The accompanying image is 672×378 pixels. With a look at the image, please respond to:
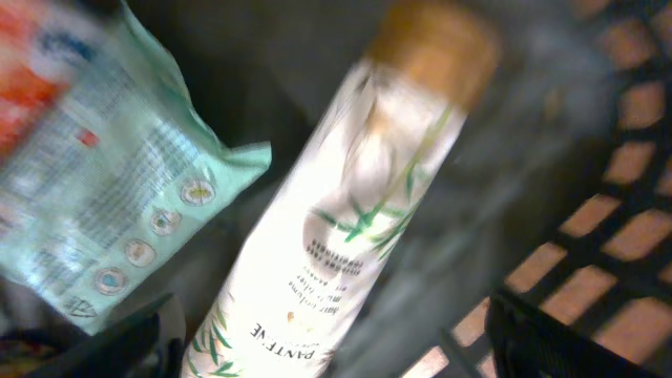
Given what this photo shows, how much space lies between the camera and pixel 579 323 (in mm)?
129

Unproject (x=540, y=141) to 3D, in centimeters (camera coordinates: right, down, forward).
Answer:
(10.2, -2.4, 17.0)

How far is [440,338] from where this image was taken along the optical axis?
0.17 meters

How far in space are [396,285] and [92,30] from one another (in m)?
0.17

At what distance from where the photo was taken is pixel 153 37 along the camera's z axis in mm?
145

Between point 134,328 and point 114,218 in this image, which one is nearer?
point 134,328

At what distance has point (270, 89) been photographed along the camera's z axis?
154mm

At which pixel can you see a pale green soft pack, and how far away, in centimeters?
[117,200], 14.0 centimeters

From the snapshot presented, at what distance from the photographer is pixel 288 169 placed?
0.16m

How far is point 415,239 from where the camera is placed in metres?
0.17

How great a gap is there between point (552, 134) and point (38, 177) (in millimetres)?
230

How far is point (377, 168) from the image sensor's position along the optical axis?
0.12m

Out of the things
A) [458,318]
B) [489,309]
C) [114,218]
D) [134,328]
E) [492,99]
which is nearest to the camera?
[134,328]

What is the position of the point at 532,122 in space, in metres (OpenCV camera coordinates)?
(0.097, -0.033, 0.167)

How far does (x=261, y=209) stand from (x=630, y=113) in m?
0.17

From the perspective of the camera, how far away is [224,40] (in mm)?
148

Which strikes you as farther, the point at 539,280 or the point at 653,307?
the point at 539,280

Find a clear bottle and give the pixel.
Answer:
(336, 231)
